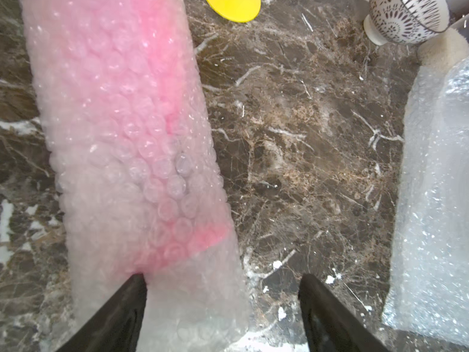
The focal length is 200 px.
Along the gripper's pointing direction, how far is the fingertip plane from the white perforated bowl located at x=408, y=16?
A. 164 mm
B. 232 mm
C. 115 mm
B
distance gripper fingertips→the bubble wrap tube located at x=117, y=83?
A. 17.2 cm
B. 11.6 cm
B
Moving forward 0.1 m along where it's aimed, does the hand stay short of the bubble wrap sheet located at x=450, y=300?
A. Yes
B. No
B
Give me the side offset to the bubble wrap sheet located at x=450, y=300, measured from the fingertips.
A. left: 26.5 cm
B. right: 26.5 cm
B
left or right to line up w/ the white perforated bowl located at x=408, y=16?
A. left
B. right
B
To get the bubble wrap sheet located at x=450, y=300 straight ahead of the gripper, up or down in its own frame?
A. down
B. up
A
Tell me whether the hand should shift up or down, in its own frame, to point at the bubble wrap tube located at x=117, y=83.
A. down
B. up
B
